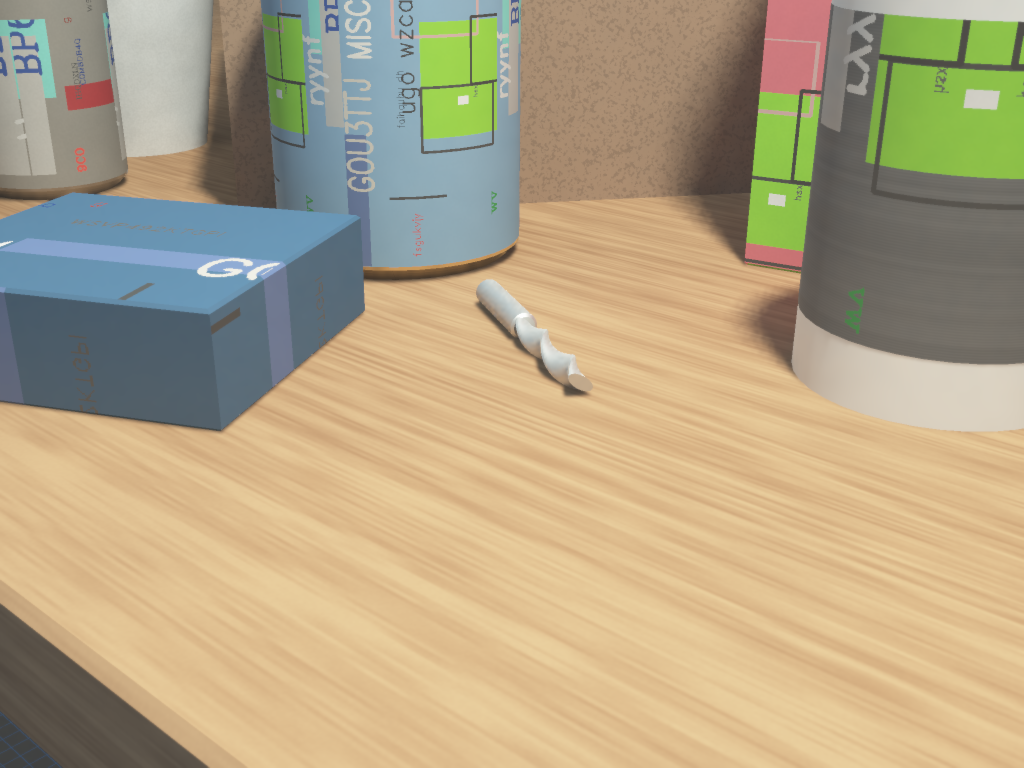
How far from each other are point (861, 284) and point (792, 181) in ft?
0.32

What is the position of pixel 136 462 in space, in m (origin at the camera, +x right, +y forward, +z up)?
(-0.072, 0.218, -0.015)

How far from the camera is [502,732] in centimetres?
14.8

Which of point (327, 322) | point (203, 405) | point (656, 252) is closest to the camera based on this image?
point (203, 405)

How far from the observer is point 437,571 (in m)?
0.18

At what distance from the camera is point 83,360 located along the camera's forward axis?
232mm

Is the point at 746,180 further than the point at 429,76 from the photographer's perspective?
Yes

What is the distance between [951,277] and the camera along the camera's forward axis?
22.1 centimetres

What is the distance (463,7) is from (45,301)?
0.13 metres

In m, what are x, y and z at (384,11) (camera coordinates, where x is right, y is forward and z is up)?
(-0.033, 0.291, 0.096)

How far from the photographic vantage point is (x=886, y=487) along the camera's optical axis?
0.690 feet

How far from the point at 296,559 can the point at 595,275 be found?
16.6 centimetres

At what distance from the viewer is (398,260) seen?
0.32 m

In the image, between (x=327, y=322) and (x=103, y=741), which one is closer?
(x=103, y=741)

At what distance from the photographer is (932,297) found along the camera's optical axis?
8.82 inches

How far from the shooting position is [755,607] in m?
0.17

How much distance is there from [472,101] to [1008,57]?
0.15 m
